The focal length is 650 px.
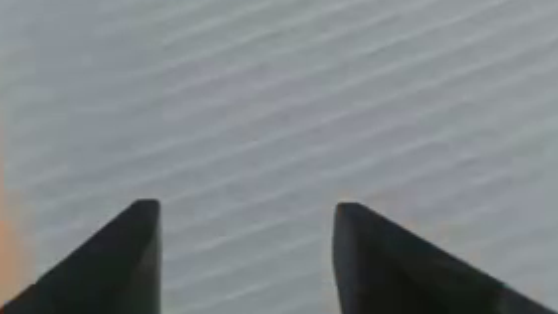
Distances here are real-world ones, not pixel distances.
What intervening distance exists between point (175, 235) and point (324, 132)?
5.1 centimetres

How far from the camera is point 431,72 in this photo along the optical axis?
189mm

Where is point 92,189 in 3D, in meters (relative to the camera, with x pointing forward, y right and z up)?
(0.180, -0.054, -0.009)

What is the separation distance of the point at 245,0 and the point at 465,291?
133mm

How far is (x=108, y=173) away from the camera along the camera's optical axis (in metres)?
0.181

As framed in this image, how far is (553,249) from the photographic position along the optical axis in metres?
0.183

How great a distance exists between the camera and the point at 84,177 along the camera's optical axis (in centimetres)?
18.1

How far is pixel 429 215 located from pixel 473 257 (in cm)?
1.6

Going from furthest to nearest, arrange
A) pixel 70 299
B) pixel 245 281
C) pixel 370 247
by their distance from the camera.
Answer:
1. pixel 245 281
2. pixel 370 247
3. pixel 70 299

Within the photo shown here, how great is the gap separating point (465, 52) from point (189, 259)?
0.098 metres

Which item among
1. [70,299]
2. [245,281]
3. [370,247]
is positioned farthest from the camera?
[245,281]

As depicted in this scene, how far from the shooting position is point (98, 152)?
0.182 m

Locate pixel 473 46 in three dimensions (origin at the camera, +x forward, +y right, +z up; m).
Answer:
(0.191, 0.055, 0.032)

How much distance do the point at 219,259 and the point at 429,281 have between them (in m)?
0.103

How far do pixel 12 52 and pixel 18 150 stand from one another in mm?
30

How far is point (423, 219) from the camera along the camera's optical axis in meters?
0.183

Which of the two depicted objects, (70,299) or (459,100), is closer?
(70,299)

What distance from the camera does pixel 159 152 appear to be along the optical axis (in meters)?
0.183

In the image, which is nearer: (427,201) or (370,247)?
(370,247)

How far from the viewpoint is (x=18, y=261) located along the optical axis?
0.176 metres

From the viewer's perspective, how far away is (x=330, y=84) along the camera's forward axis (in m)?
0.188

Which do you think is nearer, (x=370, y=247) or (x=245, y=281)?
(x=370, y=247)

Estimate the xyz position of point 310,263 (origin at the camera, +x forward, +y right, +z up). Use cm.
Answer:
(18.0, 0.8, -2.9)
